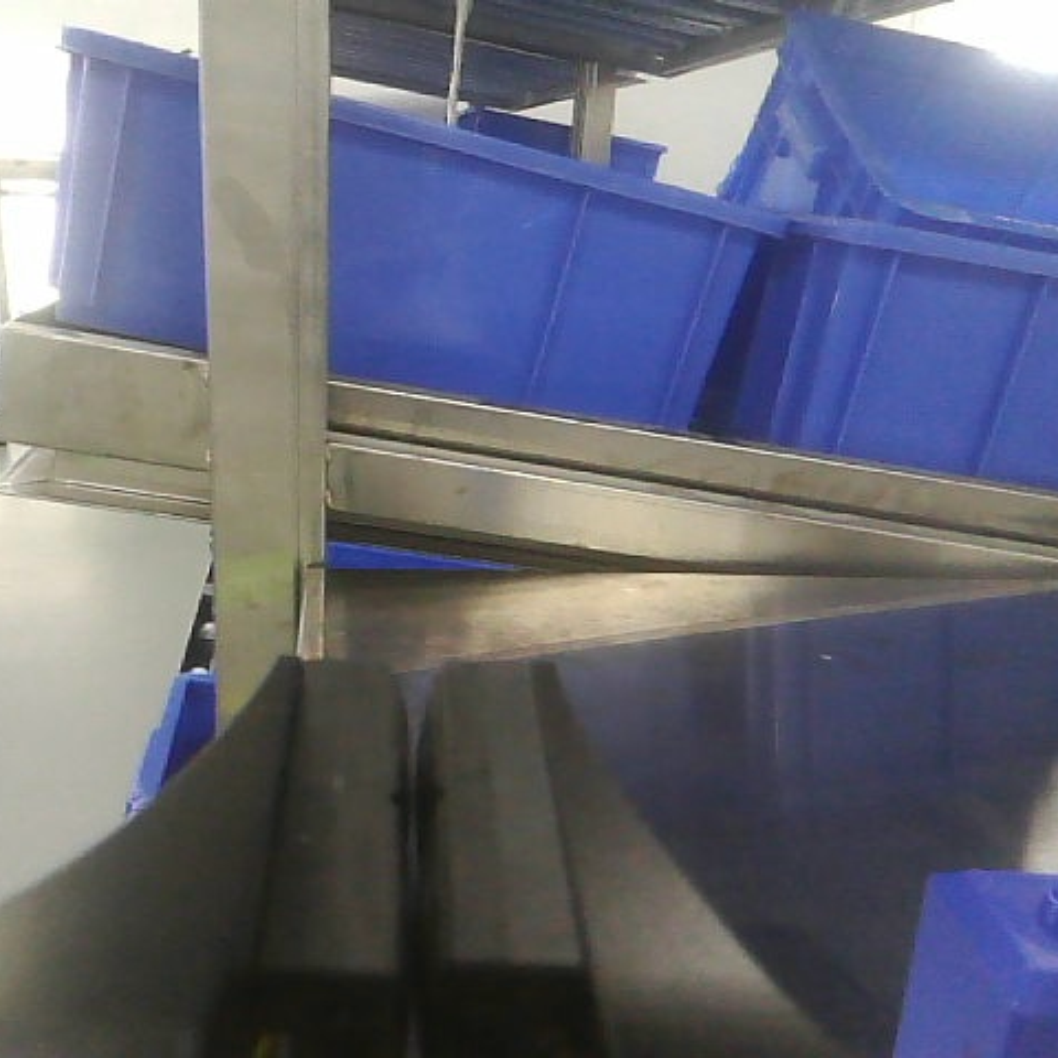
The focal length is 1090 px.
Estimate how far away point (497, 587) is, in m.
0.598
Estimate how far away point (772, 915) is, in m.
0.334
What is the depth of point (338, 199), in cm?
66.9
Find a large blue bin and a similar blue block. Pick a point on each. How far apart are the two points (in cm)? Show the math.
Large blue bin: at (904, 347), depth: about 67.6 cm
Similar blue block: at (1012, 959), depth: about 21.9 cm
Gap in the image plane: about 26.5 cm
Depth gap = 67.6 - 21.9 = 45.7 cm
Distance = sqrt(gap in the image plane^2 + depth gap^2) = sqrt(26.5^2 + 45.7^2) = 52.8 cm
